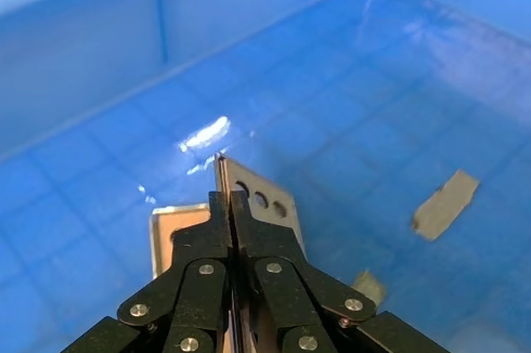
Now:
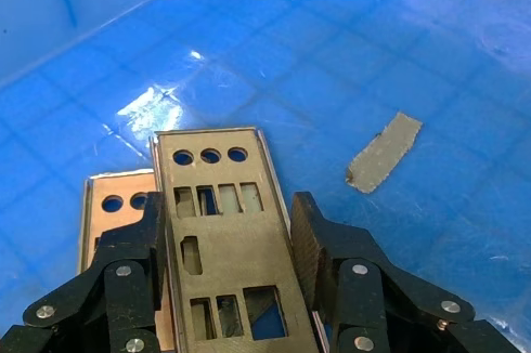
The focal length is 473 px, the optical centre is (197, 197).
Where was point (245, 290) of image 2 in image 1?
hidden
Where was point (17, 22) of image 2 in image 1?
[120, 55]
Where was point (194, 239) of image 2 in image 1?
hidden
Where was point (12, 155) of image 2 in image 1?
[109, 174]
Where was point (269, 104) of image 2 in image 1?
[341, 151]
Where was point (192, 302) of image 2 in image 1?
hidden
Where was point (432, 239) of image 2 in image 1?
[488, 288]
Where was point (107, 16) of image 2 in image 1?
[192, 55]
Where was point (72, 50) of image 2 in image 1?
[159, 82]
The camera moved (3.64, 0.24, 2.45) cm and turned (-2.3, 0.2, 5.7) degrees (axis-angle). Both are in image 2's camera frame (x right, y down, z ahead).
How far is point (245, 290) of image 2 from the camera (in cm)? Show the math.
In image 1: hidden, so can't triangulate
Depth ~ 15.8 cm
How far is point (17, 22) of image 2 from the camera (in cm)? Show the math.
In image 1: (120, 55)
Lens distortion: small
With the camera's turn undone = (120, 55) rotated by (2.3, -0.2, -5.7) degrees = (102, 43)
Shift in x = 102 - 17 = 85 px
Pixels from centre = 102 - 197 = -95 px
Depth = (focal length * move right - pixels from centre * move ahead) / shift = (473 * 3.64 - (-95) * 2.45) / 85 = (1721.72 - (-232.75)) / 85 = 1954.47 / 85 = 23.0 cm
